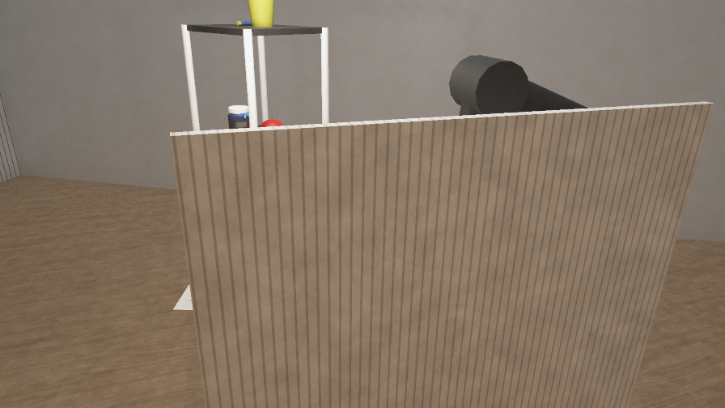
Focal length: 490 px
**Question:** Which object, pixel <263, 69> or pixel <478, 62>, has more distance to the camera?
**Answer:** pixel <263, 69>

**Question:** Could you tell me how far apart pixel <478, 62> and pixel <263, 69> really are? Measure in meters.
**Answer:** 0.85

**Question:** Figure out whether pixel <264, 117> or pixel <264, 124> is nearer the camera.
**Answer:** pixel <264, 124>

**Question:** In this picture, how far from the camera is pixel <198, 231>? Measure in meters.
**Answer:** 0.69

